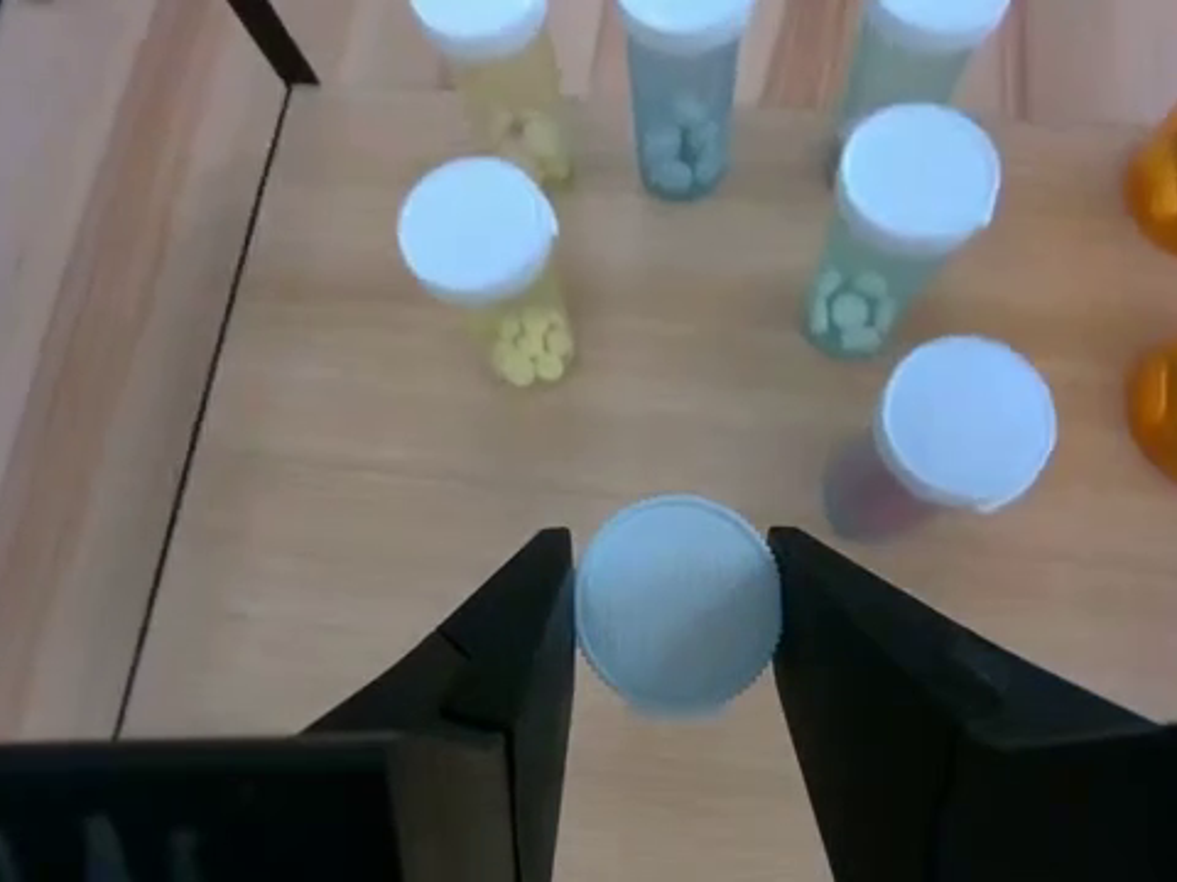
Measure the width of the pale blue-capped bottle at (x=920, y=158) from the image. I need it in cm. ~2 cm.
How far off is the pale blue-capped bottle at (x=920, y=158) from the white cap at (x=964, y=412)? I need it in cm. ~5 cm.
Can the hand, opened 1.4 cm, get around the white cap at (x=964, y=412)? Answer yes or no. No.
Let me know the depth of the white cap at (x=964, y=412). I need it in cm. ~12 cm.
